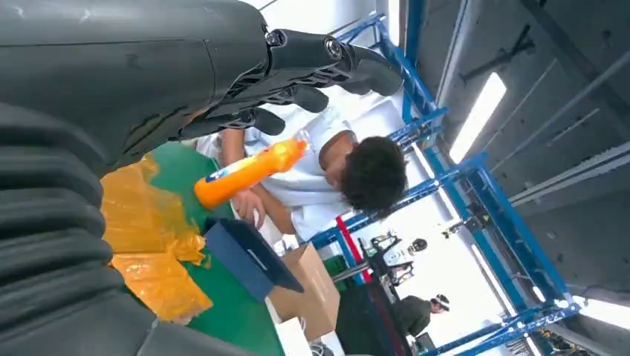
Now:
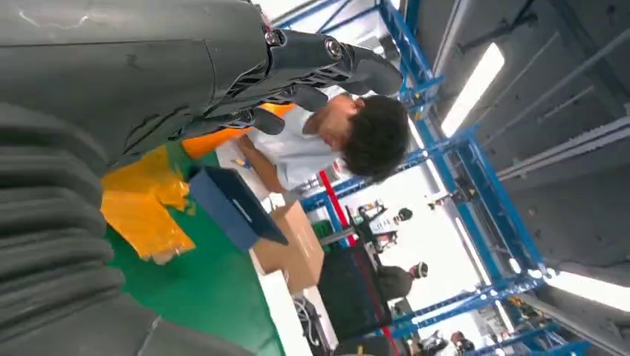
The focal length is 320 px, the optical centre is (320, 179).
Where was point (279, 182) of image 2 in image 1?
[292, 223]
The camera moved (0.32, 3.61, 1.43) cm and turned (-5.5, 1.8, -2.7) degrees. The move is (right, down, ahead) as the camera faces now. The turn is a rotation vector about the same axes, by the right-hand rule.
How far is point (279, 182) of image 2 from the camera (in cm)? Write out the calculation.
In image 1: (292, 223)
Lens distortion: small
Corrected for the turn = (292, 223) rotated by (5.5, -1.8, 2.7) degrees = (281, 191)
Disparity in y = 191 − 182 = 9 px, too small to triangulate
Estimated depth ≈ 127.6 cm
